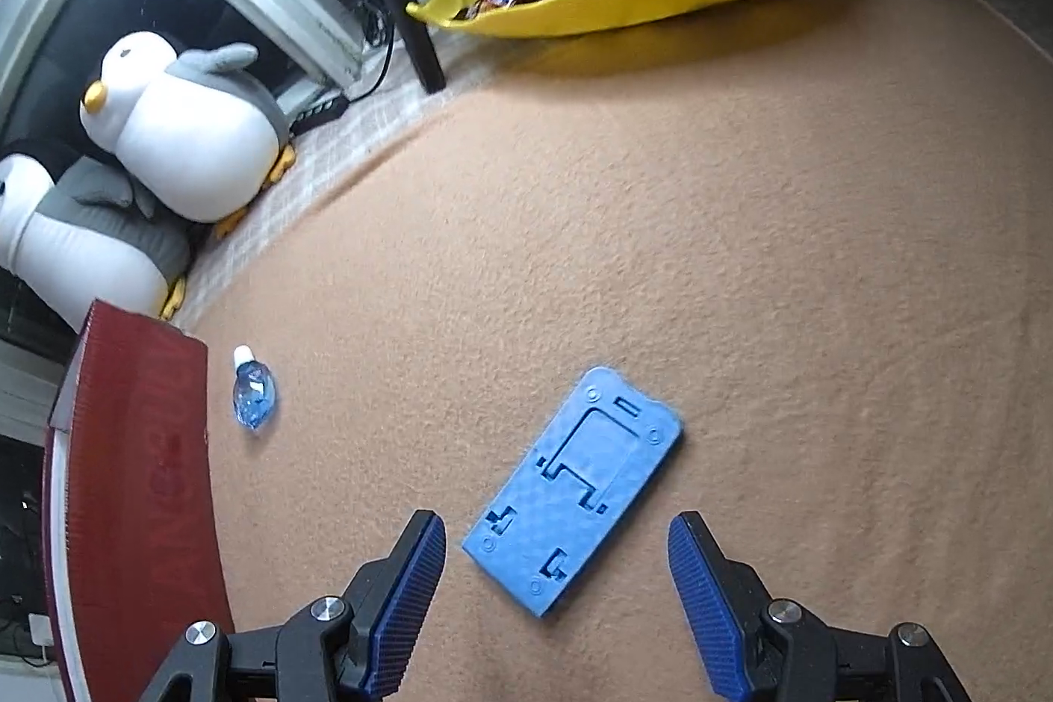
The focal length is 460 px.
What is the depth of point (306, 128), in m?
0.30
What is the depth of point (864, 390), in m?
0.12
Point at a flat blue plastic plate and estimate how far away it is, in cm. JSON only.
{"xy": [576, 488], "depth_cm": 14.2}
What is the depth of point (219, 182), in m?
0.26
